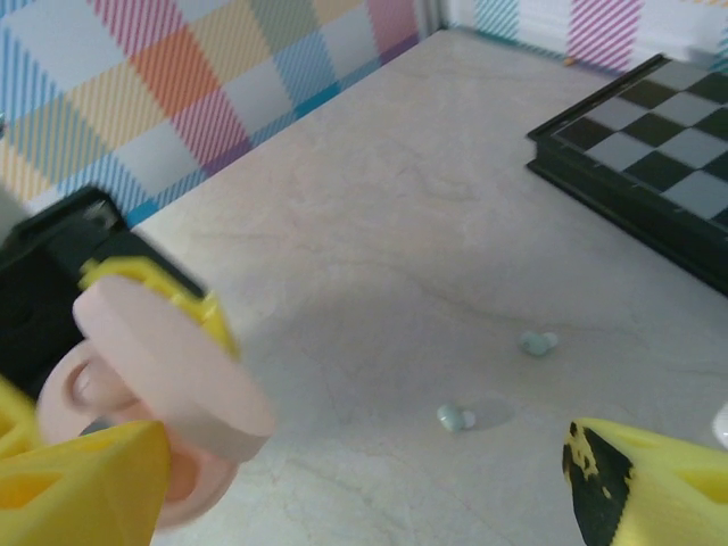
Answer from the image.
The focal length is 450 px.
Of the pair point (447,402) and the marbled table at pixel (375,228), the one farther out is the marbled table at pixel (375,228).
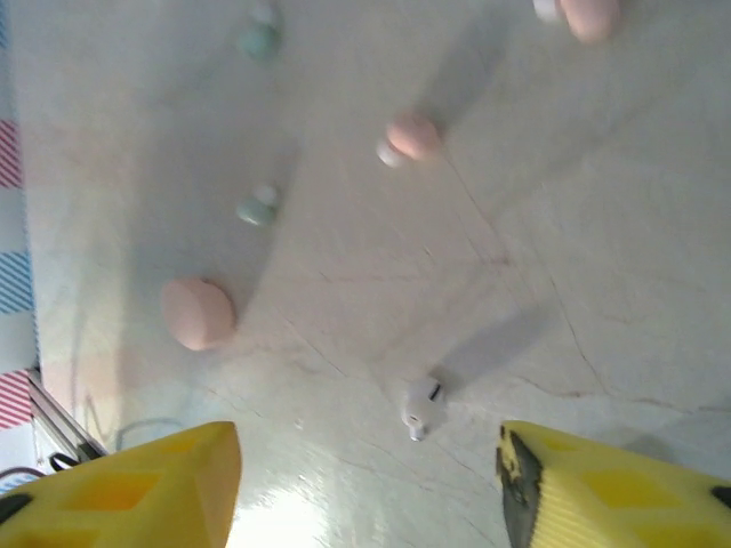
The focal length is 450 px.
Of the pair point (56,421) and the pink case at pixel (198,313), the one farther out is point (56,421).
